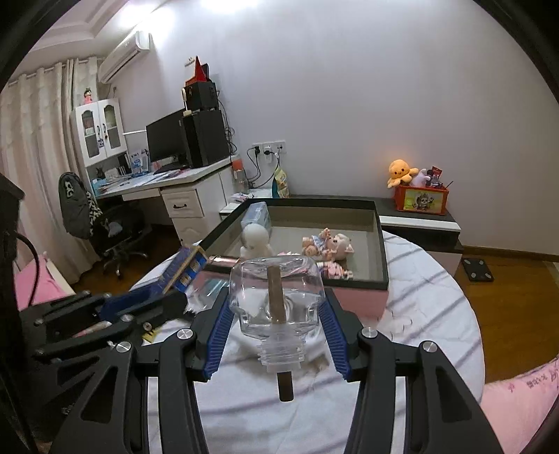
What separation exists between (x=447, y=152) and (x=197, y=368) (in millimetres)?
1513

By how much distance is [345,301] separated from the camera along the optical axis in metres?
0.22

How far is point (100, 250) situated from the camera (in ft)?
4.46

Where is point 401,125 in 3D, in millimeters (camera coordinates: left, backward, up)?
(-748, -982, 671)

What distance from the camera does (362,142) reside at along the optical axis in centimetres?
113.1

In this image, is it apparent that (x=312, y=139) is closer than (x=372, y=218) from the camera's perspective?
No

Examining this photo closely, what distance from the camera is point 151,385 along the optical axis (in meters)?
0.17

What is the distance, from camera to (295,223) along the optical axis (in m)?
0.44

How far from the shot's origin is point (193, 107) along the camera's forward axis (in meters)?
1.08

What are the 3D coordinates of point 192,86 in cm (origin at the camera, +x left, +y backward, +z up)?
(50.8, -100.5, 94.3)

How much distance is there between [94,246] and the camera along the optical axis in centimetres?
132.1

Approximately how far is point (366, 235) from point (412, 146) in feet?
3.54

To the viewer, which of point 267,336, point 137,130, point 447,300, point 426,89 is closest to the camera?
point 267,336

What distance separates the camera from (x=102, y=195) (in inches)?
59.45

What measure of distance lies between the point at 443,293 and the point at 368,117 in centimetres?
117.9

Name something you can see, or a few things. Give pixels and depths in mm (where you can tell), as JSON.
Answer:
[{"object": "clear glass bottle", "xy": [276, 293]}, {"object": "white striped cloth", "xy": [437, 314], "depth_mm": 197}, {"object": "red toy bin", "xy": [421, 199], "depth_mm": 982}, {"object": "monitor", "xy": [164, 140], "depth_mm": 1410}, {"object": "shallow black-rimmed box", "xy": [383, 251], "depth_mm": 252}]

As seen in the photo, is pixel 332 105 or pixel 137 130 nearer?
pixel 332 105

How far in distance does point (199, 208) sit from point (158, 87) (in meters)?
1.33
